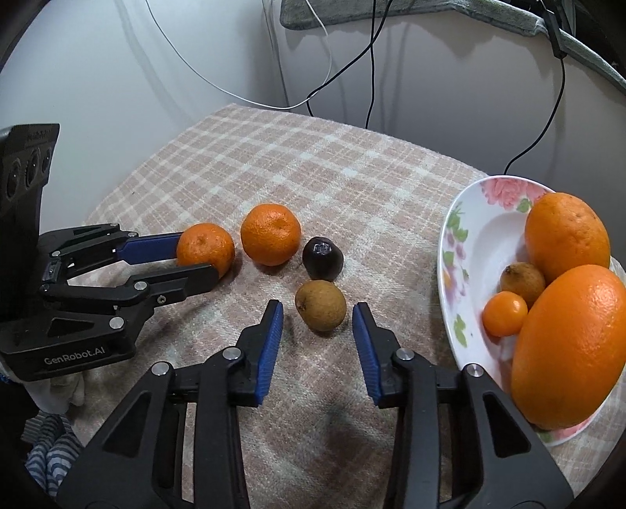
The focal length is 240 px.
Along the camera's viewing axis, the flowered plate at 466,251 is 111 mm out.
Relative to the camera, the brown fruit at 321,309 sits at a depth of 109 mm.
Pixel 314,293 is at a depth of 112 mm.
